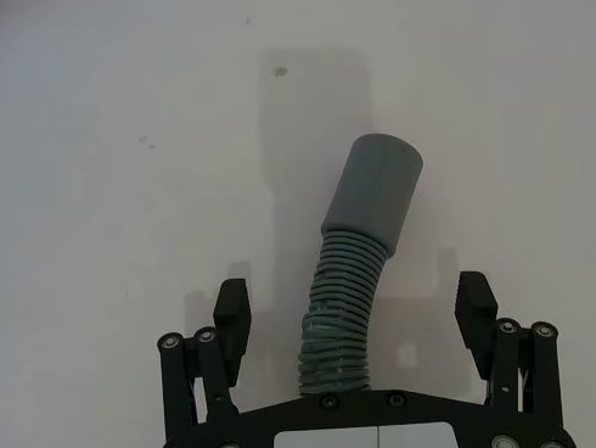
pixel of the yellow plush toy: yellow plush toy not found
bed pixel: no bed in this image
